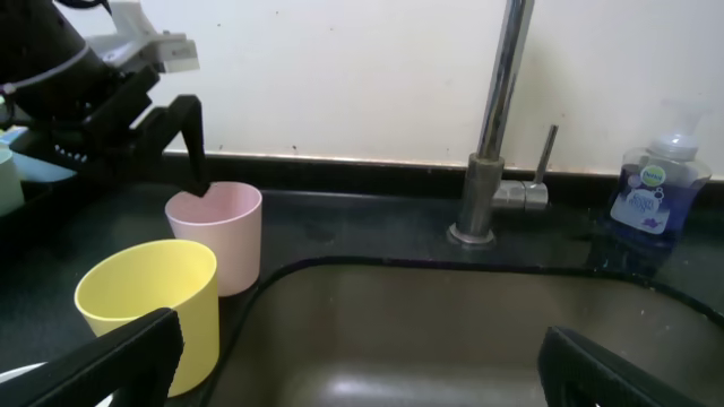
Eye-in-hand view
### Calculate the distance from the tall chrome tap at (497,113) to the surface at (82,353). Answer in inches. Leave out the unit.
14.0

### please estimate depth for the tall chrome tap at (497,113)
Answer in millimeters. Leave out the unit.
351

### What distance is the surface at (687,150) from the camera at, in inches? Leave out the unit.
14.8

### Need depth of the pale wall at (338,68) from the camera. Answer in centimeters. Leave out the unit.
43.7

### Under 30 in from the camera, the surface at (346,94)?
yes

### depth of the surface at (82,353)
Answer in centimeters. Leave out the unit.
6.8

